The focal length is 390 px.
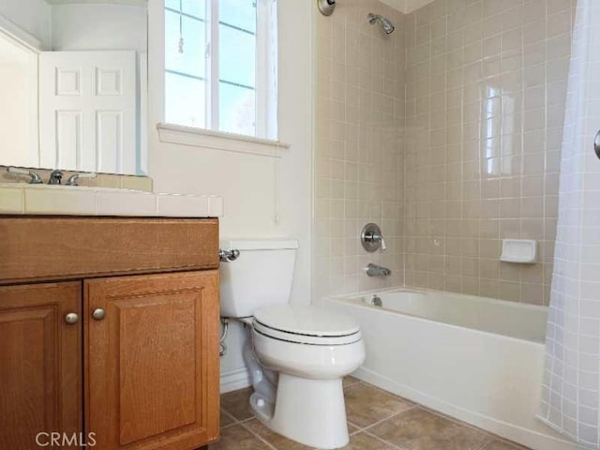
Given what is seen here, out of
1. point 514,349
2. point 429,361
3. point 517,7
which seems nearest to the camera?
point 514,349

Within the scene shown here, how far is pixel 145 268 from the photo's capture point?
3.46ft

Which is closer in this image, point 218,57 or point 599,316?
point 599,316

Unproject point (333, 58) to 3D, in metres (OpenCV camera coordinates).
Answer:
(0.19, -0.95, 2.24)

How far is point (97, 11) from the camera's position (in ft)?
5.02

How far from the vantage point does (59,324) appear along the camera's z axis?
93 centimetres

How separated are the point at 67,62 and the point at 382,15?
74.5 inches

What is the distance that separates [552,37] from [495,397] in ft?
5.74

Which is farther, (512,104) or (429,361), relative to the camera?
(512,104)

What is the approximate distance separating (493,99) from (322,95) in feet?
3.12

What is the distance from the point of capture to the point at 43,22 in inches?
56.0

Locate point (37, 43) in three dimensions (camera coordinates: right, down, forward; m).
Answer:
(-0.94, -0.65, 1.41)

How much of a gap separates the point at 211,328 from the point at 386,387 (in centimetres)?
112

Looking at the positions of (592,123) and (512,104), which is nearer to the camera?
(592,123)

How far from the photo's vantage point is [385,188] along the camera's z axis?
2.54 metres

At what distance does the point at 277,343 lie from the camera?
142cm

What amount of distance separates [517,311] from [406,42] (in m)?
1.83

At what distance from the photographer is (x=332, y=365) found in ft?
4.42

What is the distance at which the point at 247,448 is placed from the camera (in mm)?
1406

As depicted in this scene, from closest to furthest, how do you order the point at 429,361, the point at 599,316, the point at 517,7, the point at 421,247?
1. the point at 599,316
2. the point at 429,361
3. the point at 517,7
4. the point at 421,247

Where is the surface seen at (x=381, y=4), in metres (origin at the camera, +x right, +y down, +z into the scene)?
(0.52, -1.41, 2.50)

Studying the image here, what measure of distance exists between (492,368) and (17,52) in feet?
6.86

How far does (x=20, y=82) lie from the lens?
4.50 ft
